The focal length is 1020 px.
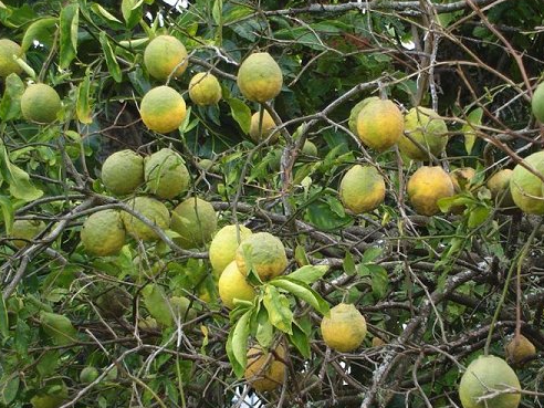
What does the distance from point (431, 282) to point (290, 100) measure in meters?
1.23

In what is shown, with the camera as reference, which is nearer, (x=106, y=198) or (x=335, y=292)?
(x=106, y=198)

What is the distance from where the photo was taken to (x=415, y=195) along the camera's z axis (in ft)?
6.87

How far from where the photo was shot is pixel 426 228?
2.97 metres

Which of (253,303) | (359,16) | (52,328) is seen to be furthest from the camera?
(359,16)

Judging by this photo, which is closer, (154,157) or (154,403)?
(154,157)

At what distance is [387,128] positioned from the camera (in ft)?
6.42

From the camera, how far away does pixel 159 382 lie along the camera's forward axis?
2524 mm

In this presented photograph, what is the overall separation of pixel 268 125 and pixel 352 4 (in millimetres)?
570

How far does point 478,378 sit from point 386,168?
0.94 metres

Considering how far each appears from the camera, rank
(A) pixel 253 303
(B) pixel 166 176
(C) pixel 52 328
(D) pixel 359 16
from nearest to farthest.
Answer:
(A) pixel 253 303
(B) pixel 166 176
(C) pixel 52 328
(D) pixel 359 16

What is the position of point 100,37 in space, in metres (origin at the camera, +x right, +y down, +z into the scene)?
(-0.34, -0.33, 2.04)

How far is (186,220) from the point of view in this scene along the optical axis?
2163mm

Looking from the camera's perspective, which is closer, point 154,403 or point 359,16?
point 154,403

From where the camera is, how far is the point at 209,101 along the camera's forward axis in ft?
7.05

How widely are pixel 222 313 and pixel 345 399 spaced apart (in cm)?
39

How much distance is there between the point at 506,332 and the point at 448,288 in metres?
0.31

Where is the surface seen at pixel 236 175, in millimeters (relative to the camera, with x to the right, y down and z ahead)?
(-84, -67, 2381)

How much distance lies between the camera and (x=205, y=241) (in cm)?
219

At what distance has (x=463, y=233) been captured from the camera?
224 cm

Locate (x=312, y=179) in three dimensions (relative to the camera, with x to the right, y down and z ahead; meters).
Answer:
(0.11, -0.07, 2.90)

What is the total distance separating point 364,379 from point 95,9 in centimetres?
147

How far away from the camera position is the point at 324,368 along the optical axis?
2.30 meters
